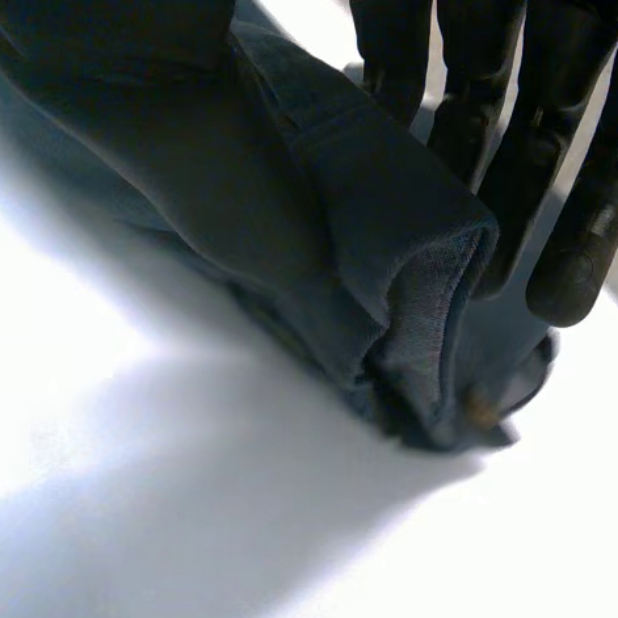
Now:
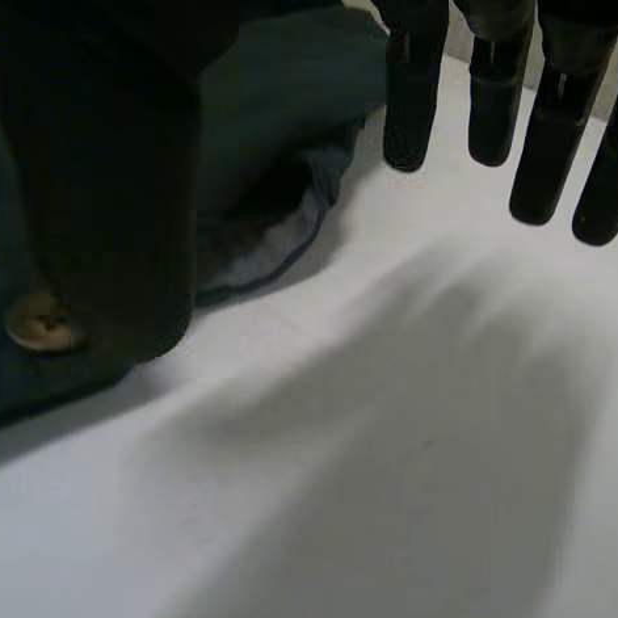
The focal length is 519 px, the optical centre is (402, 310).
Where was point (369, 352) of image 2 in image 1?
out of view
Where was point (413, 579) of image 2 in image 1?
out of view
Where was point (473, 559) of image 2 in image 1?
out of view
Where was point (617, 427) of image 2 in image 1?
out of view
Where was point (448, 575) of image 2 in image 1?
out of view
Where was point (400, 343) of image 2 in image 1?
out of view
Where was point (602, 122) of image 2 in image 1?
out of view
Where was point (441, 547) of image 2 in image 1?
out of view
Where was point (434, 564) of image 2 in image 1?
out of view
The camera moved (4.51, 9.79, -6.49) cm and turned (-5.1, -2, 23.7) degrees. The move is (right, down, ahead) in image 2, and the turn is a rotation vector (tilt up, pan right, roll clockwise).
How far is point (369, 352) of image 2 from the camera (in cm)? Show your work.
Same point in image 1: out of view, so can't triangulate
Depth ≈ 17.5 cm
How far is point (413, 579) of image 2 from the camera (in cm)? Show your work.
Same point in image 1: out of view, so can't triangulate
Depth ≈ 11.8 cm
